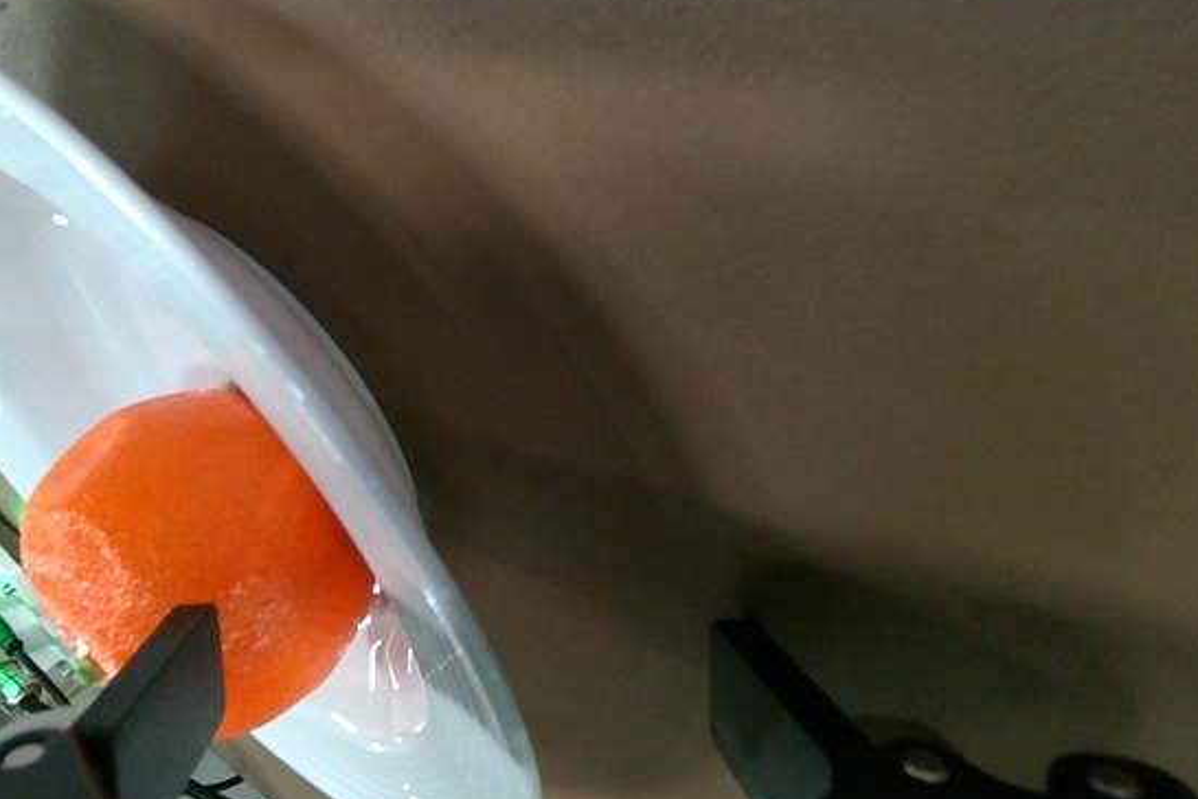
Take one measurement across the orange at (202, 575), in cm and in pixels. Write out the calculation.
Real size ≈ 6.7 cm
Edge pixels: (90, 430), (296, 698)
Size in the image = √((296 - 90)² + (698 - 430)²) = 338 px
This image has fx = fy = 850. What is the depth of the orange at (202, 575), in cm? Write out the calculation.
Depth = focal length · real size / size in the image = 850 · 6.7 / 338 = 16.8 cm
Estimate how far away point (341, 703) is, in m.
0.211
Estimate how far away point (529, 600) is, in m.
0.171
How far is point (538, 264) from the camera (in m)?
0.116
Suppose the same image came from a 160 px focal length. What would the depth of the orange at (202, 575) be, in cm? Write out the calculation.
Depth = focal length · real size / size in the image = 160 · 6.7 / 338 = 3.2 cm
